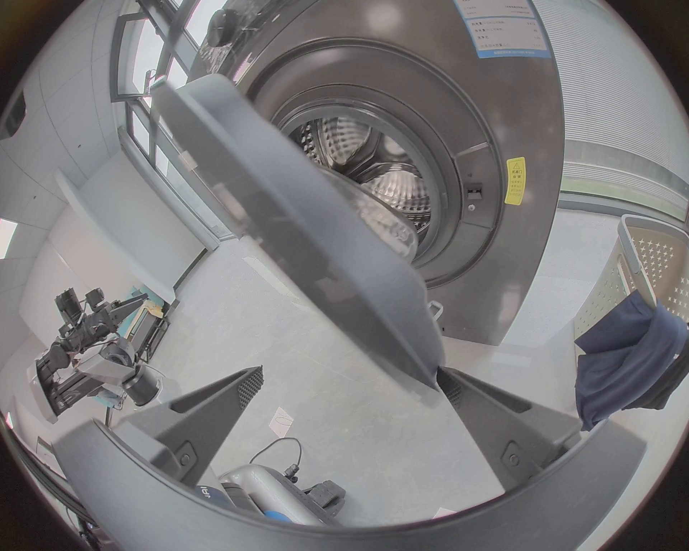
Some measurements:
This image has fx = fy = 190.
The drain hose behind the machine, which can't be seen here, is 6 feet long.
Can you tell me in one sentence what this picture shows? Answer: A wide fisheye view shows a gripper in front of a dark grey front-loading washing machine with its door open.
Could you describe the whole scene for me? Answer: A gripper with two dark fingers reaches toward the open door of a front-loading washing machine in a bright room with a pale floor. On the right, dark blue cloth hangs over the edge of a light-coloured basket with holes in it. On the left, there is black and grey robotic-looking equipment near a white wall.
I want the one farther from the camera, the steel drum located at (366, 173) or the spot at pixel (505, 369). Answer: the steel drum located at (366, 173)
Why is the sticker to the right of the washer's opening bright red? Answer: That sticker is actually yellow, not red.
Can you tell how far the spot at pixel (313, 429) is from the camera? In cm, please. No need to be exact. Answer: 50 cm
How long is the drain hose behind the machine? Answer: The drain hose is 6 feet long.
